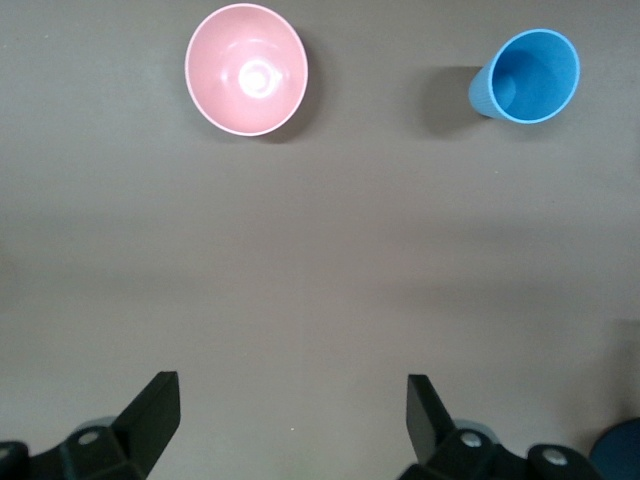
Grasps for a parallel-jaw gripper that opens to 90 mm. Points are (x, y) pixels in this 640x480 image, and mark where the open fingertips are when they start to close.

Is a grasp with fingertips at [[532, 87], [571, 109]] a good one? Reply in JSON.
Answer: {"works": true}

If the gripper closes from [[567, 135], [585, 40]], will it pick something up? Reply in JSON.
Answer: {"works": false, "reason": "slips"}

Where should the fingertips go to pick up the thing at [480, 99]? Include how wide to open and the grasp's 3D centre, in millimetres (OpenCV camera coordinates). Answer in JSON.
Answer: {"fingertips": [[493, 126], [513, 33]], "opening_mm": 90, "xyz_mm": [184, -163, 391]}

